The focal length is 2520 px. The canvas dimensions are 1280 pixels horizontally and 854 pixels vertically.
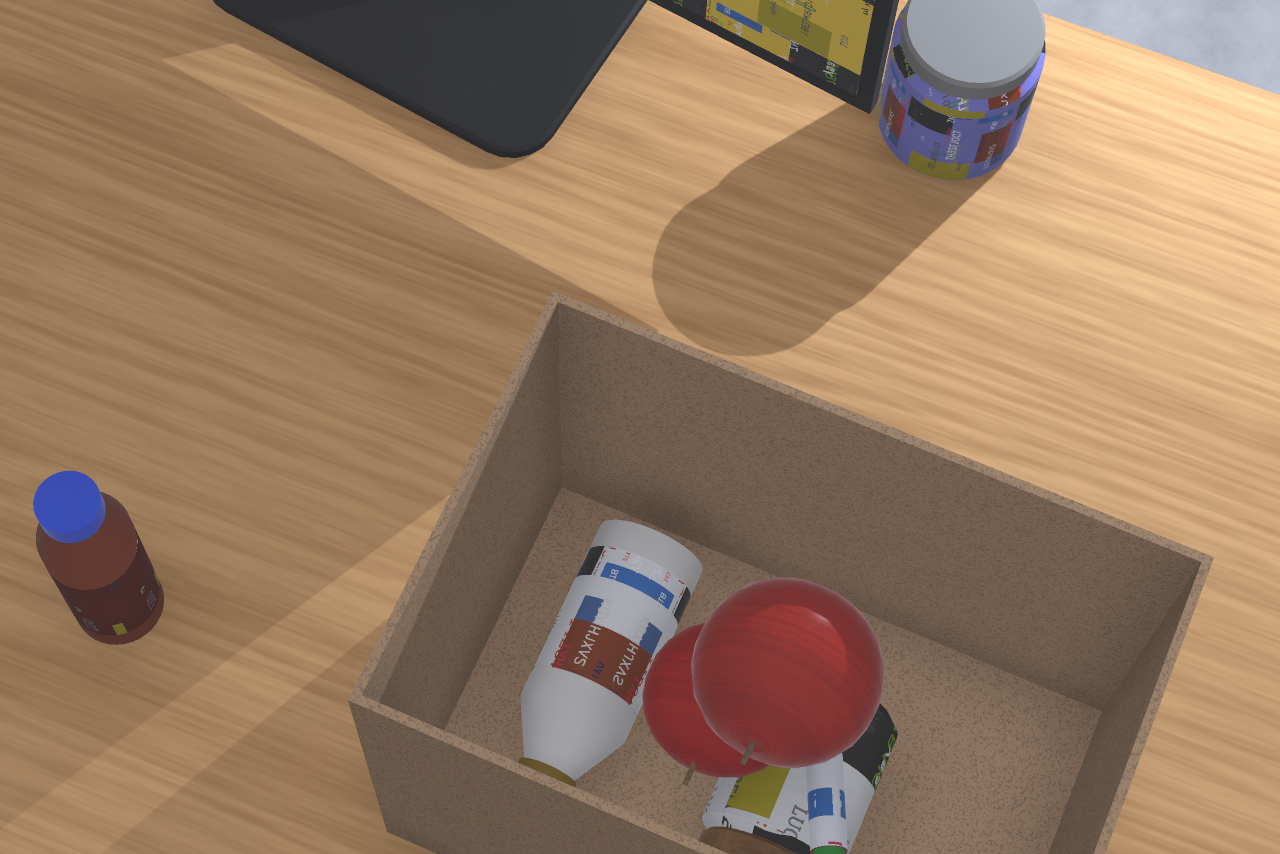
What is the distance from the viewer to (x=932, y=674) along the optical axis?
1.249m

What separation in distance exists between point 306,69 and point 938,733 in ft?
1.632

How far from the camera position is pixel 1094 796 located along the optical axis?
1.093 m

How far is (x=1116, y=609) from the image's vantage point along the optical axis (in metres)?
1.124

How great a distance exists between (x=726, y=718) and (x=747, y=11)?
0.386 meters

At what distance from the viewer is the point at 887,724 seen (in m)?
1.181

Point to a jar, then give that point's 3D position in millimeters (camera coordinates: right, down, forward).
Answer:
[960, 83], at (161, -173, 1271)

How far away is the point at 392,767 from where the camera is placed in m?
1.086

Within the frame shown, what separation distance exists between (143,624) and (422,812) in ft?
0.627

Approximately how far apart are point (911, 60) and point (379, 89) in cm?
29.1

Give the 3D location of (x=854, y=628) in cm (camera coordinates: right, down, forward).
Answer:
(9.0, 8.4, 105.4)

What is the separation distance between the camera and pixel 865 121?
4.504 feet

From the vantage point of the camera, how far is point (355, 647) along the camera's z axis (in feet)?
4.104

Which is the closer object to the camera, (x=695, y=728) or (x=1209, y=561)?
(x=1209, y=561)

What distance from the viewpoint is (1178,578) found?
1067 millimetres

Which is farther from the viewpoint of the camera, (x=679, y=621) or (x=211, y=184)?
(x=211, y=184)

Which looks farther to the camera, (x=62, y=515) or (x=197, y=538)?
(x=197, y=538)

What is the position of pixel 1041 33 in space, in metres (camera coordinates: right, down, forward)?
(0.204, -0.200, 1.282)
